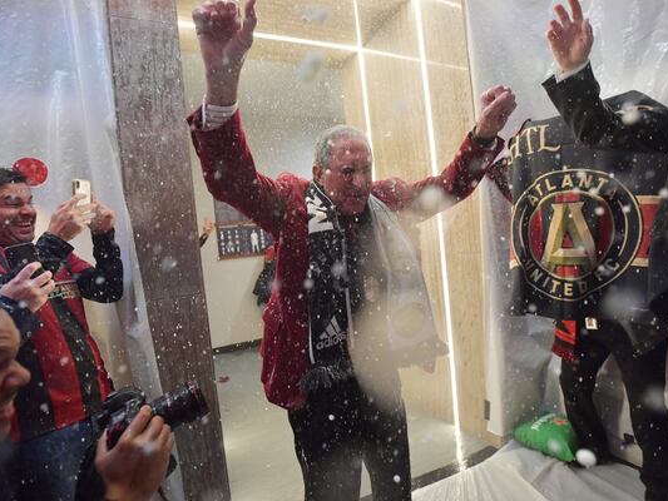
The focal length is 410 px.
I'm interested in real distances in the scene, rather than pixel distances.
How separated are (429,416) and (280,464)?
862 mm

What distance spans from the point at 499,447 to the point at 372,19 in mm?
2176

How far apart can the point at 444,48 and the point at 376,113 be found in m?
0.51

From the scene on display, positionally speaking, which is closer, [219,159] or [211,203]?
[219,159]

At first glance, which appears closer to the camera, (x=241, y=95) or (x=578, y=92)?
(x=578, y=92)

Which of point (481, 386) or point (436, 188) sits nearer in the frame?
point (436, 188)

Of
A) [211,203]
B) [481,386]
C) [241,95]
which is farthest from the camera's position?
[211,203]

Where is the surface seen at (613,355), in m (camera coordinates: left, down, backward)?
(-1.05, 0.39, -1.57)

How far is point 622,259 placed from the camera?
1330mm

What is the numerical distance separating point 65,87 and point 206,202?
2474 millimetres

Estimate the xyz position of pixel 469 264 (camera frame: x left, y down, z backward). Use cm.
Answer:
(-64, 7, -195)

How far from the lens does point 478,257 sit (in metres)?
1.92

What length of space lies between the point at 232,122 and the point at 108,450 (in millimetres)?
601

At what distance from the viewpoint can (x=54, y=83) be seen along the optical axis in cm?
125

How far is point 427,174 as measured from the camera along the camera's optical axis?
208cm

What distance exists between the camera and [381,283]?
1143mm

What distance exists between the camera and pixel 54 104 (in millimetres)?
1246

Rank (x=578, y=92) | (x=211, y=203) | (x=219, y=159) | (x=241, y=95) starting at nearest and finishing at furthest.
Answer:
(x=219, y=159) → (x=578, y=92) → (x=241, y=95) → (x=211, y=203)

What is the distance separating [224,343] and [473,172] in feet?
10.2

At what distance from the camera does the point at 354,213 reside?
1128 mm

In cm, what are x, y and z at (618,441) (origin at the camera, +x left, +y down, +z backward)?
(-111, 75, -163)

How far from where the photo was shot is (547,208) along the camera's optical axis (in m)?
1.46

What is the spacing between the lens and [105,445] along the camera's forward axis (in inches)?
21.4
